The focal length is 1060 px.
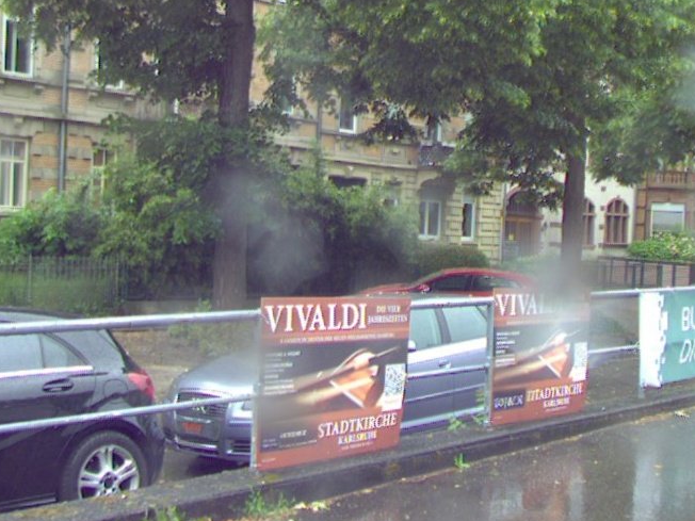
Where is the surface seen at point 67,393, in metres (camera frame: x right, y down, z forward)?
(-1.76, 0.81, 6.51)

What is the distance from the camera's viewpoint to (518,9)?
38.3 ft

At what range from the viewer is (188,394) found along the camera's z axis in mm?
8828

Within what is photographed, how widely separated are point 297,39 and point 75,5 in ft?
27.5

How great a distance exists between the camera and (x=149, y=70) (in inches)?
612

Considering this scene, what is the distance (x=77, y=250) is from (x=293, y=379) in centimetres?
1848

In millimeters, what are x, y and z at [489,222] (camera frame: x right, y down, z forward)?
(5798, -1528, 44742)

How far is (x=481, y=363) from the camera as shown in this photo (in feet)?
21.8

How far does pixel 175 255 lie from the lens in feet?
74.8

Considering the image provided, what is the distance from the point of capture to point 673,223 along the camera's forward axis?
5467cm

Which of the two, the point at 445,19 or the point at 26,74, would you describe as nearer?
the point at 445,19

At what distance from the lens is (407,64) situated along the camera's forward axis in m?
13.0

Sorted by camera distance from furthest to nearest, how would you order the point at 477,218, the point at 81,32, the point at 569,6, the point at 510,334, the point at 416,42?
the point at 477,218 > the point at 81,32 > the point at 569,6 > the point at 416,42 > the point at 510,334

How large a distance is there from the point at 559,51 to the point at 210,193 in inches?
210

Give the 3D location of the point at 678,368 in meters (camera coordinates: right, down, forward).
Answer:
(2.57, 0.81, 8.68)

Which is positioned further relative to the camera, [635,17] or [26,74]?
[26,74]

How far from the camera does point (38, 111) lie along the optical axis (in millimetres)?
27965

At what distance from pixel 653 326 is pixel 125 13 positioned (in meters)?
13.9

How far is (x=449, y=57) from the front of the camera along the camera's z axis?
12617mm

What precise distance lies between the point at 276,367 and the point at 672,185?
51.9 meters

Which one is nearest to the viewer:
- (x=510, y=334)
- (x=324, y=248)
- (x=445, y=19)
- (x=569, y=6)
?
(x=510, y=334)

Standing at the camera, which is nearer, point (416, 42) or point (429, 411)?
point (429, 411)

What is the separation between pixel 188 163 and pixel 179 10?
2.68 m
